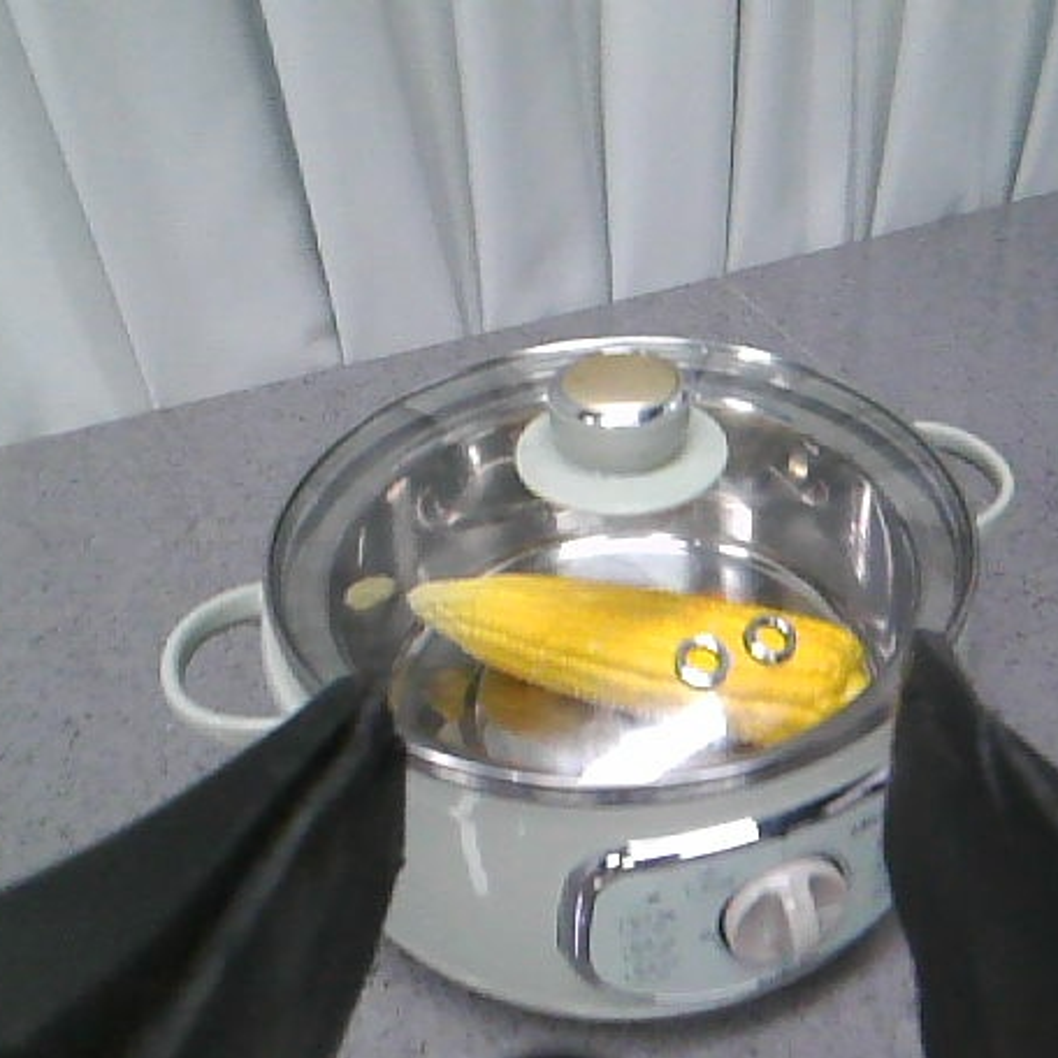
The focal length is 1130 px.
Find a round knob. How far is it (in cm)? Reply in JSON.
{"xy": [787, 910], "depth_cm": 31.4}
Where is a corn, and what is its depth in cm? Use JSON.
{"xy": [620, 648], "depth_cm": 40.8}
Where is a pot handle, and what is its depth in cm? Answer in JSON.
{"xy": [230, 609], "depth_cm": 38.3}
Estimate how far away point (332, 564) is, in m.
0.392
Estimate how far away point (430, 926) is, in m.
0.354
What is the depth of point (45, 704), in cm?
51.0
